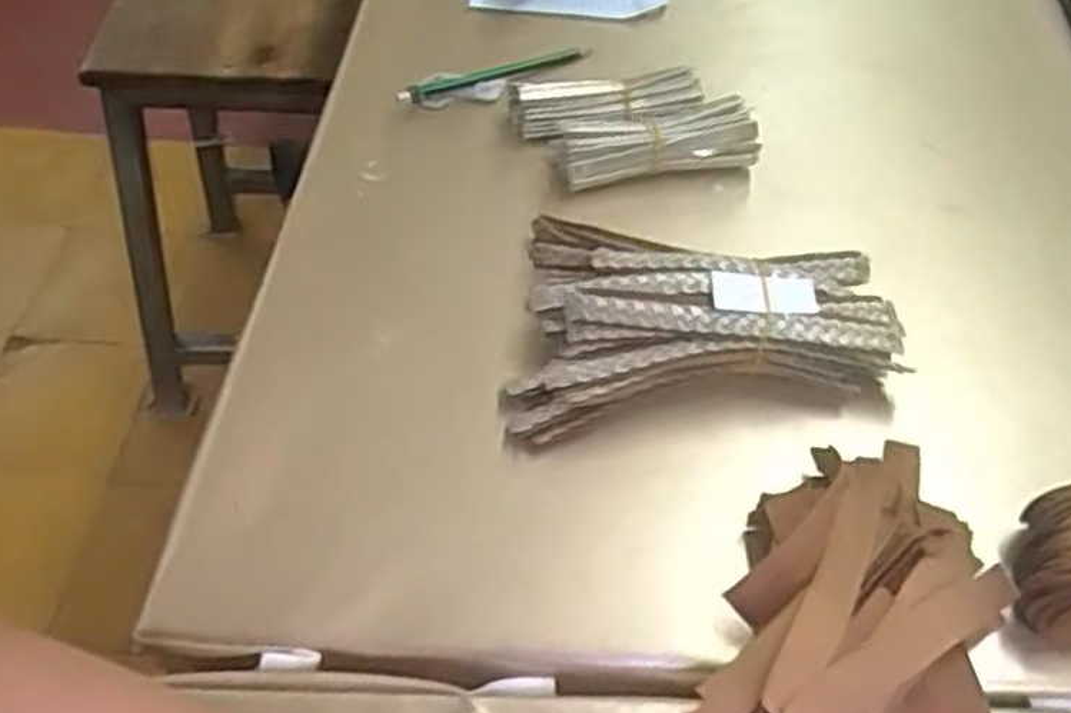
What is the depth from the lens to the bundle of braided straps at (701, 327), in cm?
52.4
